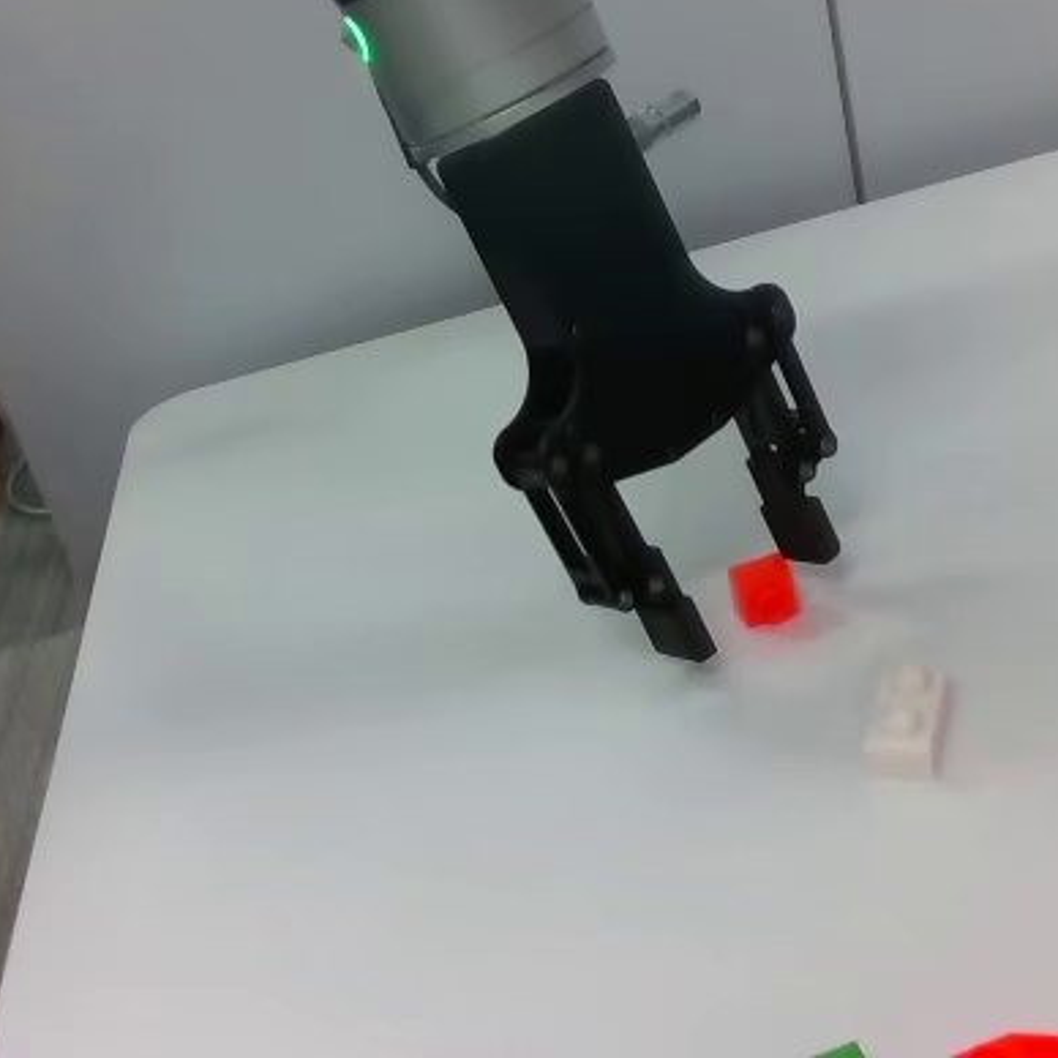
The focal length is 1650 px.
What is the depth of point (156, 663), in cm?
52.7
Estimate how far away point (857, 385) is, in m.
0.558
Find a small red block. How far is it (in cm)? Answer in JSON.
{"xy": [767, 590], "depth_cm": 45.5}
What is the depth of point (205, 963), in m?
0.401
